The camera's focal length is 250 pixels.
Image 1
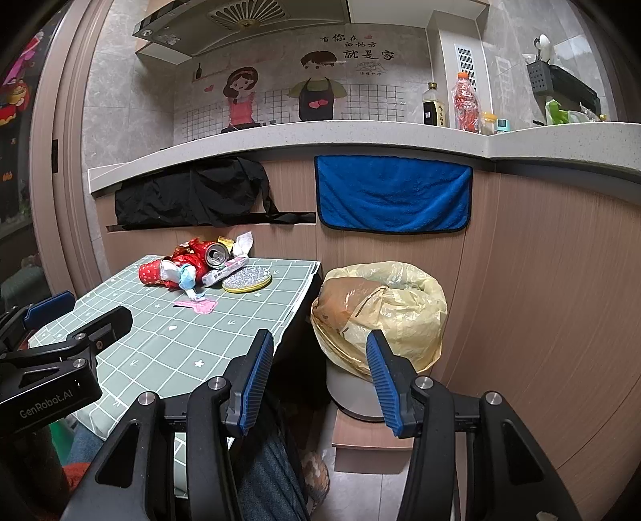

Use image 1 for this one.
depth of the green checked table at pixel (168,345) 31.7 centimeters.
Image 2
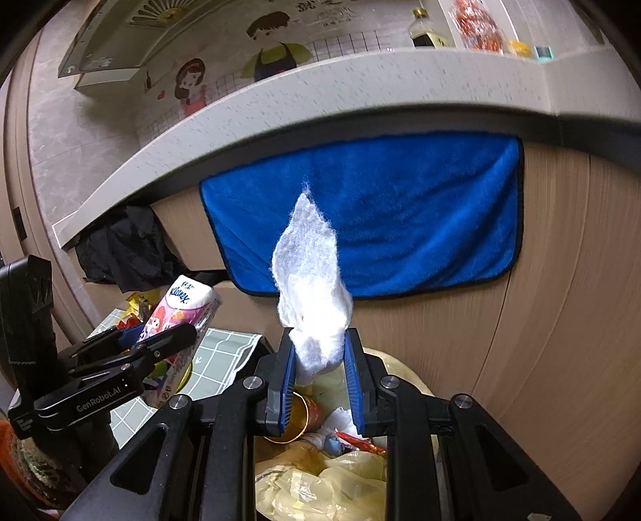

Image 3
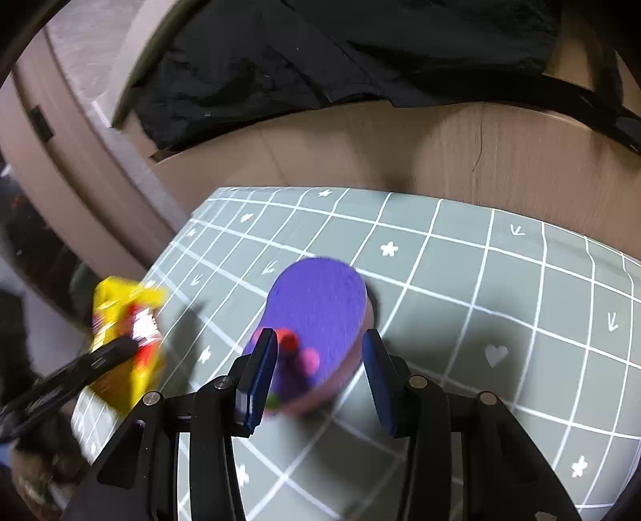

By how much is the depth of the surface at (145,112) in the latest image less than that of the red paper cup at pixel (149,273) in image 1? 18.1 centimeters.
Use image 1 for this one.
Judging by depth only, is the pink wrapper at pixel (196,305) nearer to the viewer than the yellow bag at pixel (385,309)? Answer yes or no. No.
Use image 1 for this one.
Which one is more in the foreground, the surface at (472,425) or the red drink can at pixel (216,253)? The surface at (472,425).
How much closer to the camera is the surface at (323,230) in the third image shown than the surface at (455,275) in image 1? 33.4 centimeters.
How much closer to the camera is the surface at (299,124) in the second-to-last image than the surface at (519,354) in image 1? 11.3 centimeters.
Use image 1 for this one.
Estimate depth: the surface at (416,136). 43.4 centimeters.
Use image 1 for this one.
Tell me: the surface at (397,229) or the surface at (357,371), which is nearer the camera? The surface at (357,371).
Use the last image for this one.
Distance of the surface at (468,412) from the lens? 6.2 centimeters.
